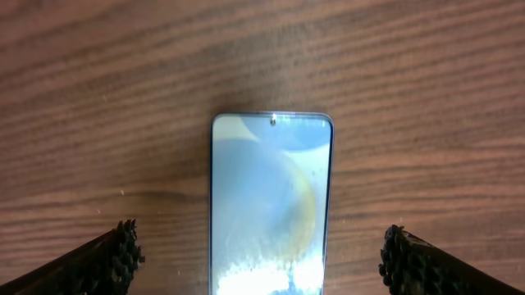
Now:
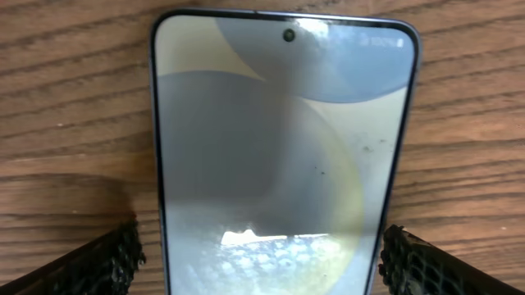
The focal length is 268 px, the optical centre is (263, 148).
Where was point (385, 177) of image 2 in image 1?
[324, 188]
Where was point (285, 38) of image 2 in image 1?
[271, 123]
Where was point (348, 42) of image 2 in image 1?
[299, 125]
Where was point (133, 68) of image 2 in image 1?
[197, 137]
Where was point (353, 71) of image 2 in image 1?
[302, 136]
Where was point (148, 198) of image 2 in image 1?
[199, 204]
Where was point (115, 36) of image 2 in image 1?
[190, 122]
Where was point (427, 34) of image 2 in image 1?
[339, 117]
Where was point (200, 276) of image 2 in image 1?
[227, 248]
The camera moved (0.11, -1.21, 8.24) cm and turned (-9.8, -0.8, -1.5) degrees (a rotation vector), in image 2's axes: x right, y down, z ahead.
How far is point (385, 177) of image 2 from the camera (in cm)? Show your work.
In image 1: (324, 188)
Lens distortion: small
With the camera's turn undone = (324, 188) rotated by (9.8, 0.8, 1.5) degrees = (327, 144)
Disparity in x = 327 - 385 = -58 px
Pixels from centre = 327 - 263 = 64 px
Depth = (focal length * move right - pixels from centre * move ahead) / disparity = (268 * 0.11 - 64 * 8.24) / (-58) = (29.48 - 527.36) / (-58) = -497.88 / (-58) = 8.6 cm
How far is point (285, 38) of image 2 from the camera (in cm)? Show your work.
In image 1: (271, 123)
Lens distortion: small
With the camera's turn undone = (271, 123) rotated by (9.8, 0.8, 1.5) degrees = (276, 76)
Disparity in y = 76 - 38 = 38 px
Pixels from centre = 76 - 148 = -72 px
Depth = (focal length * move down - pixels from centre * move ahead) / disparity = (268 * (-1.21) - (-72) * 8.24) / 38 = (-324.28 - (-593.28)) / 38 = 269 / 38 = 7.1 cm
